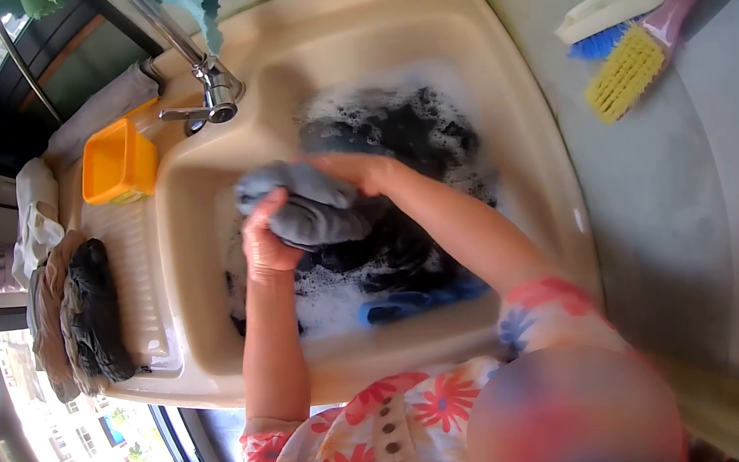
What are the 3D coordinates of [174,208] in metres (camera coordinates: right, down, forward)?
(-0.300, -0.033, 0.396)

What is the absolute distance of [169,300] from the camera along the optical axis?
0.384 metres

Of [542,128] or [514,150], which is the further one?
[514,150]

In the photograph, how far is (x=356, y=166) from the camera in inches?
13.50

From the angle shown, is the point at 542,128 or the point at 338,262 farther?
the point at 338,262

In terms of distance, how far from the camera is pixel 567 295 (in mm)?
211

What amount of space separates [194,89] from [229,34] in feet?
0.410

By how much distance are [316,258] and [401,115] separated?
287 mm

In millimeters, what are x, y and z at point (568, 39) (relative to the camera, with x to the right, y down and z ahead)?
(189, -177, 194)

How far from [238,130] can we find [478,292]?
0.450m

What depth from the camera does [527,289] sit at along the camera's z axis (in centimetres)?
24.4

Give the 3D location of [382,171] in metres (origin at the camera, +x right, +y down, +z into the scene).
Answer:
(0.016, -0.069, 0.350)

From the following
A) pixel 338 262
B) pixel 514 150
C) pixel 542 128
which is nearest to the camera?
pixel 542 128

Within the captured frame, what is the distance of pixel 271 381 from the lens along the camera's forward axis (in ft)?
1.001

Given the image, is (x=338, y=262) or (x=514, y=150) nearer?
(x=514, y=150)

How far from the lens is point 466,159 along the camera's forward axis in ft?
1.586

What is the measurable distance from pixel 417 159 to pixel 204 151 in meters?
0.343

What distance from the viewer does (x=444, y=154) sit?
1.609 feet

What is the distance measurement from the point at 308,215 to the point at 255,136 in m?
0.177

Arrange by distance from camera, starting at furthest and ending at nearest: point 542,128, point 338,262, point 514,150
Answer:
point 338,262 → point 514,150 → point 542,128

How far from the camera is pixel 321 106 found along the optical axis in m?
0.508

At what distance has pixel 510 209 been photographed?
1.446ft

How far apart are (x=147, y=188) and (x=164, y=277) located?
0.500 ft
